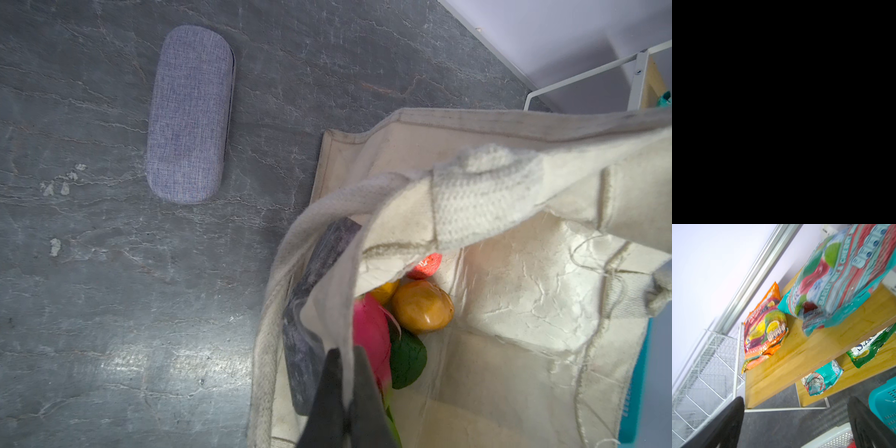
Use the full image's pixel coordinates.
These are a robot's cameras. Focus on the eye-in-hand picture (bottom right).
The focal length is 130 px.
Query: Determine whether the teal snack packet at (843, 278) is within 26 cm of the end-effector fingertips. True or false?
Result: true
